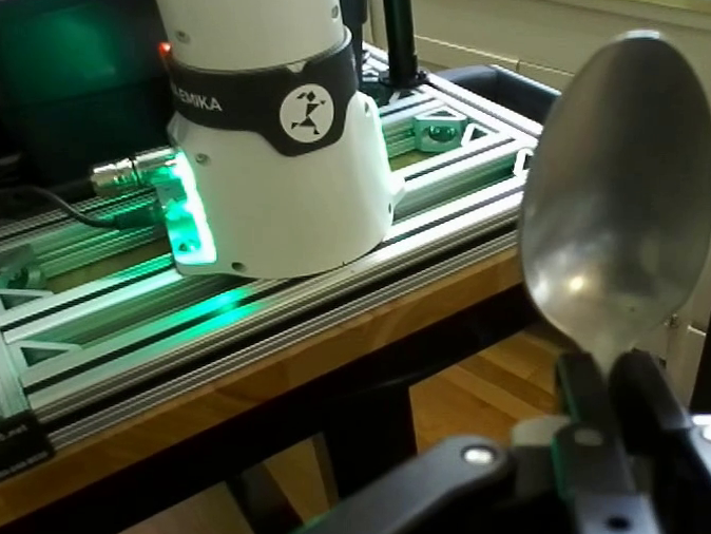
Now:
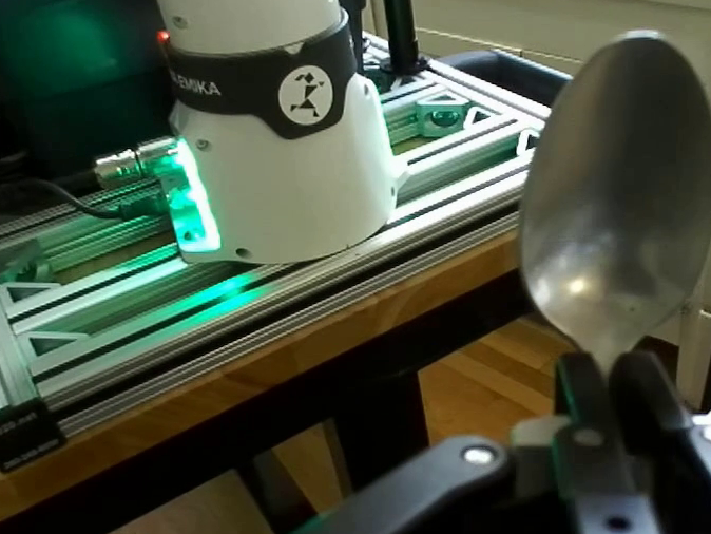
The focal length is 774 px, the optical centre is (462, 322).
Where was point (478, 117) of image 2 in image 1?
[476, 134]
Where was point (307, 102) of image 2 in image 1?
[308, 120]
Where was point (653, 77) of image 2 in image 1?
moved
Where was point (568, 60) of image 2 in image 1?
[565, 74]
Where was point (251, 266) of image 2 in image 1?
[247, 280]
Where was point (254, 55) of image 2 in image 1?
[256, 72]
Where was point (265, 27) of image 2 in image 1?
[268, 45]
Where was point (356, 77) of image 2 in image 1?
[357, 95]
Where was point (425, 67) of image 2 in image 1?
[424, 80]
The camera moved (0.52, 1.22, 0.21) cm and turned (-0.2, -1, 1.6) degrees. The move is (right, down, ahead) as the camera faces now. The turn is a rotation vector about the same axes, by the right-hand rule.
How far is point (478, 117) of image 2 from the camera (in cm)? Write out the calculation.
Match in image 1: (476, 134)
Lens distortion: small
Without the rotation = (476, 134) rotated by (0.2, 1, -1.6) degrees = (484, 131)
Shift in y = 131 − 117 = 14 px
Pixels from centre = 131 − 322 = -191 px
Depth = (focal length × move down − pixels from centre × move ahead) / shift = (774 × 1.22 − (-191) × 0.21) / 14 = (944.28 − (-40.11)) / 14 = 984.39 / 14 = 70.3 cm
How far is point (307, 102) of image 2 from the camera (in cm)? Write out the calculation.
Match in image 1: (308, 120)
Lens distortion: small
Without the rotation = (308, 120) rotated by (0.2, 1, -1.6) degrees = (316, 122)
Shift in y = 122 − 102 = 20 px
Pixels from centre = 122 − 322 = -200 px
Depth = (focal length × move down − pixels from centre × move ahead) / shift = (774 × 1.22 − (-200) × 0.21) / 20 = (944.28 − (-42)) / 20 = 986.28 / 20 = 49.3 cm
